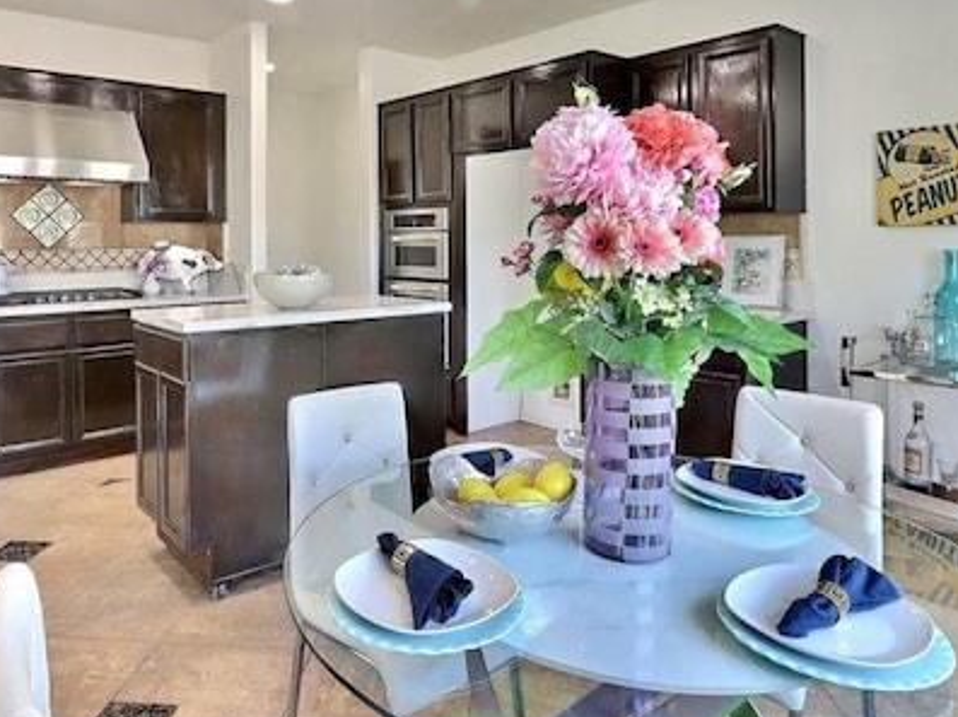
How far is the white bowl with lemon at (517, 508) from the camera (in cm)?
131.8
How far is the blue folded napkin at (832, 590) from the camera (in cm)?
101.3
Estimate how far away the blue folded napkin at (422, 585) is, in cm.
104.6
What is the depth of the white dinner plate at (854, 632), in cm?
100.3
